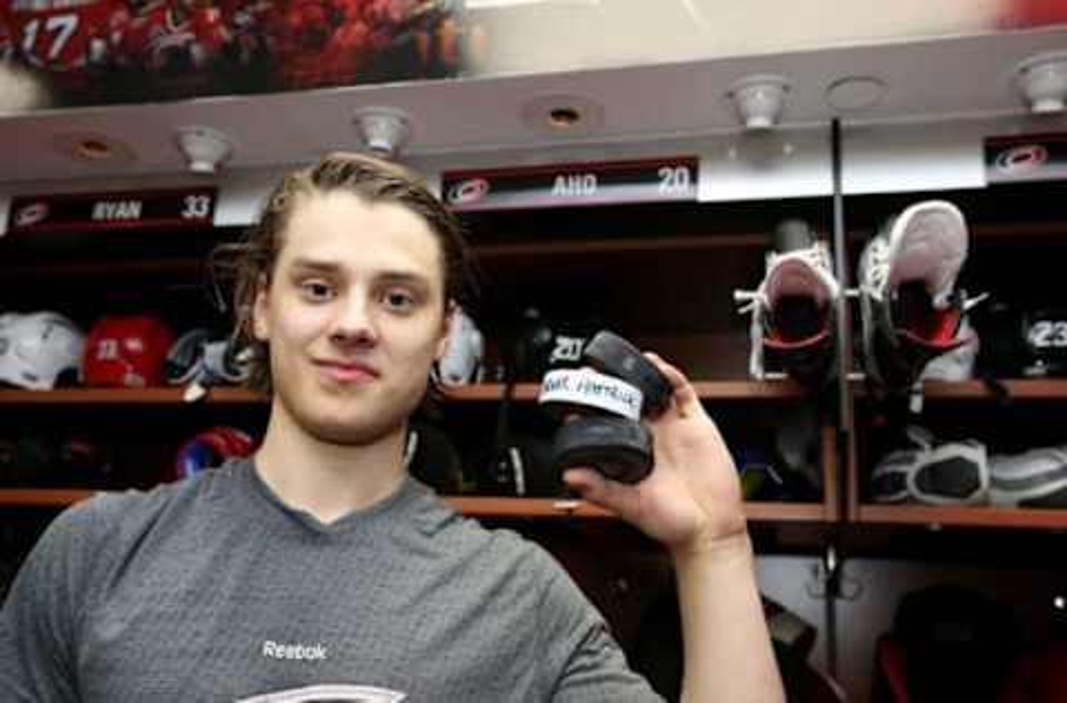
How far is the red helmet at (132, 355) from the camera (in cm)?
171.3
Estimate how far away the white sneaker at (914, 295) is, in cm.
115.5
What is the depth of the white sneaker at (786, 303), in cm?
121.4
